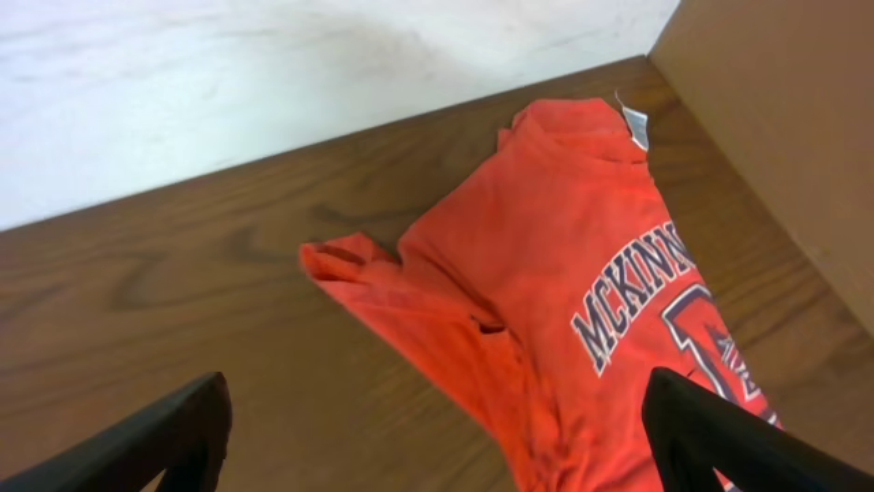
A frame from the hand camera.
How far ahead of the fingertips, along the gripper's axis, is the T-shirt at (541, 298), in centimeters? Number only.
22.9

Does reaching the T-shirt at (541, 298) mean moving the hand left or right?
right

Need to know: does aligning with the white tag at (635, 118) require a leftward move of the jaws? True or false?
False

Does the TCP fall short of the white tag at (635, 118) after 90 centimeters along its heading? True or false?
False

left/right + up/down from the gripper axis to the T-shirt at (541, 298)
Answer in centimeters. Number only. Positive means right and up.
(8.4, -11.3)

